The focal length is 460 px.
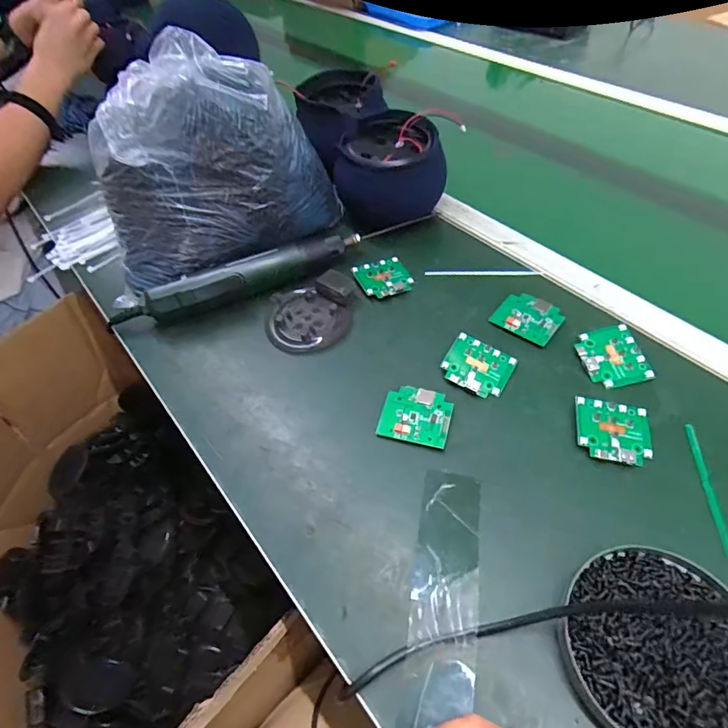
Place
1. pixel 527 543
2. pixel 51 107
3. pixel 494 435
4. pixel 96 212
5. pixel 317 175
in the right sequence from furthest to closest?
1. pixel 51 107
2. pixel 96 212
3. pixel 317 175
4. pixel 494 435
5. pixel 527 543

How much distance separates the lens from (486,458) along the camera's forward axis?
385 mm

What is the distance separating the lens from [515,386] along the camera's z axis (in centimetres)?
42.6

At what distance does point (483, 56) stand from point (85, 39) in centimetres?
76.2

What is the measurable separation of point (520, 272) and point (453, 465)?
257 mm

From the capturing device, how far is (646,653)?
0.278m

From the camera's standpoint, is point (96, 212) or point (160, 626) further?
point (160, 626)

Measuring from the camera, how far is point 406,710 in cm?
28.4

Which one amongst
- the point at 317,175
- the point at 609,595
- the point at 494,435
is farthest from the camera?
the point at 317,175

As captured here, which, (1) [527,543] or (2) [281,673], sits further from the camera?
(2) [281,673]

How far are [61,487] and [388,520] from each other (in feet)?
2.545

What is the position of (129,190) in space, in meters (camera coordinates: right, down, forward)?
(-0.255, -0.188, 0.503)

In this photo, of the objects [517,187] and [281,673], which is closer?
[281,673]

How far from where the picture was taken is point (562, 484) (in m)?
0.369

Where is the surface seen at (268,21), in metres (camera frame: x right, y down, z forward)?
(-0.322, -1.155, 1.563)

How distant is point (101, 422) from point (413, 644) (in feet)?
2.590

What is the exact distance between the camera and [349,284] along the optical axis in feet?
1.685

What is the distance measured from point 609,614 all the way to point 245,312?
413 millimetres

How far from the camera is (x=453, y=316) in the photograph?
0.497 meters

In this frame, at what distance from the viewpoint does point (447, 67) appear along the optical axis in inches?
47.61

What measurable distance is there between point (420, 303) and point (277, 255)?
16.8cm

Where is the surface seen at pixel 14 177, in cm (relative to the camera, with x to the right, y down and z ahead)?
(-57.7, -30.8, 76.5)

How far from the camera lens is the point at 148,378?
0.475 m
